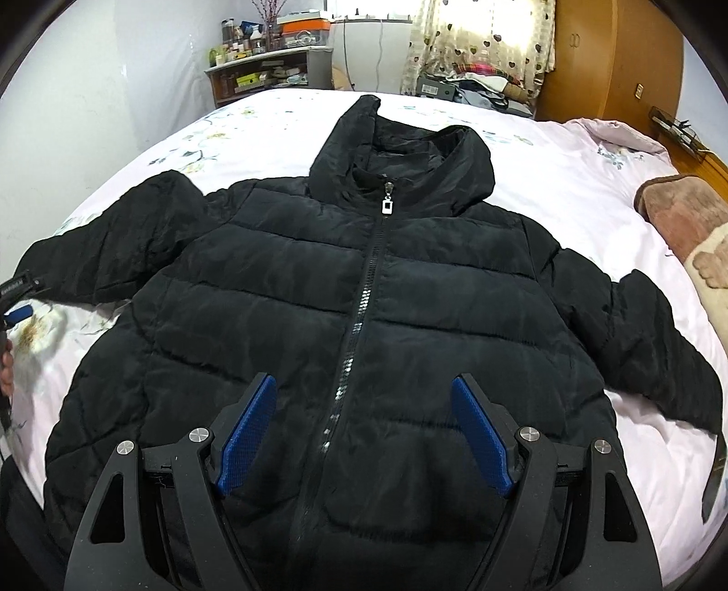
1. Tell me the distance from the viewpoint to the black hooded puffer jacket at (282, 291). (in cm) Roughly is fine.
22
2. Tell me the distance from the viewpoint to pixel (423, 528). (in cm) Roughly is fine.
11
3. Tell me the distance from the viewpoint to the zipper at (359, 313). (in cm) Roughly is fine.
21
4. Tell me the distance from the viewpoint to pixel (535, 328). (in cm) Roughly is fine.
20
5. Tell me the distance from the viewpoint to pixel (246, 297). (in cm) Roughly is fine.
21
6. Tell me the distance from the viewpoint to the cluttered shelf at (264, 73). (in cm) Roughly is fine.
121
